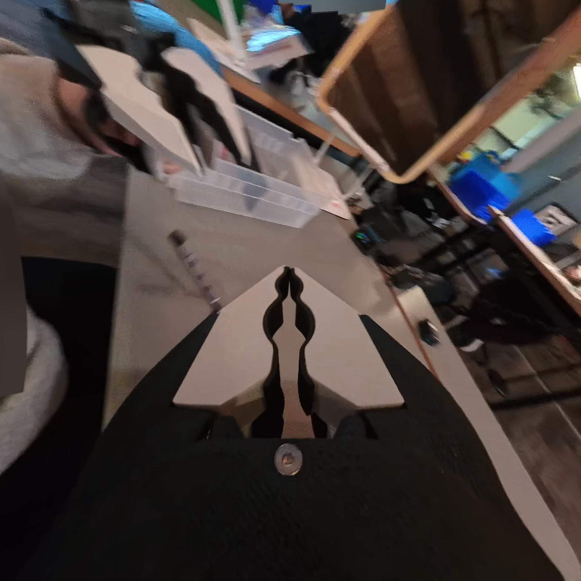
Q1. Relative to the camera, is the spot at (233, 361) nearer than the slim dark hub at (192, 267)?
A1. Yes.

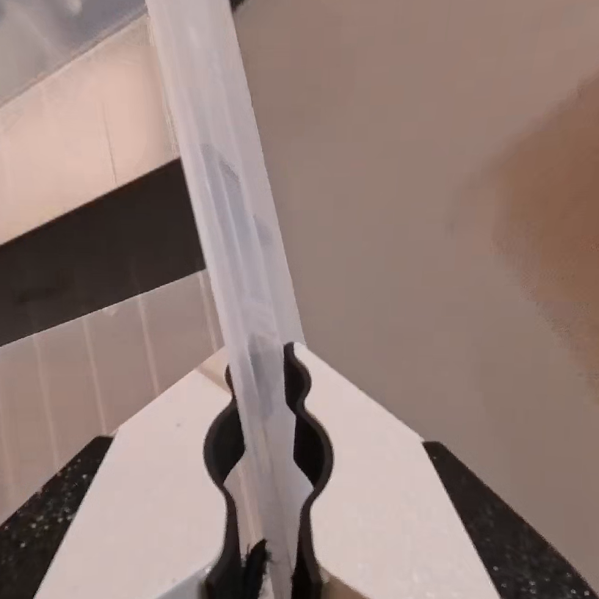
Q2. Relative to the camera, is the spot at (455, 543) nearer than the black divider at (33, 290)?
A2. Yes.

